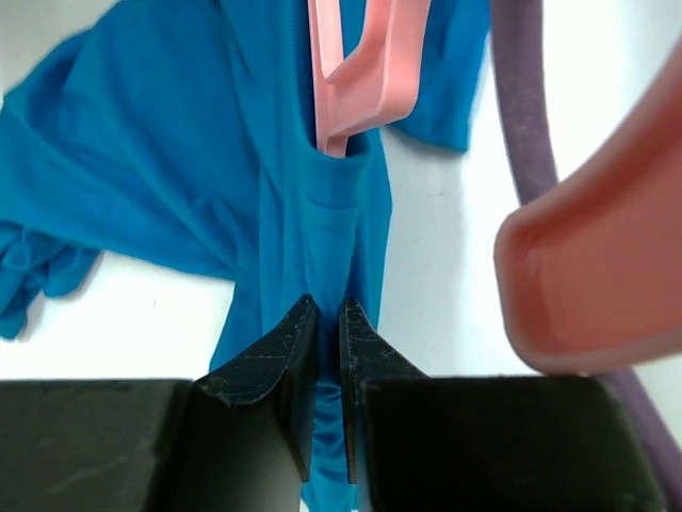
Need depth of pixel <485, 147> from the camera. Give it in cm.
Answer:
Roughly 24.8cm from the viewpoint.
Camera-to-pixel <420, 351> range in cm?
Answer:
The camera is 27.1cm from pixel <420, 351>.
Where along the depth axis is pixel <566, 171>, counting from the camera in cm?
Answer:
Around 24.0cm.
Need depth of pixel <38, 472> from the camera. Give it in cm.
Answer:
3.0cm or so.
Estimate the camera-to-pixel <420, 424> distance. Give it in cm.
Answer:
3.1cm, roughly.
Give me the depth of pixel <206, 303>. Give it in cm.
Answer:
I'd estimate 30.2cm.
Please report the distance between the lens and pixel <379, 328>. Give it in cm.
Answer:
Depth: 27.5cm.
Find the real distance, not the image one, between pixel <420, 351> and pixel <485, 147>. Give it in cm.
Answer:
Roughly 13.3cm.
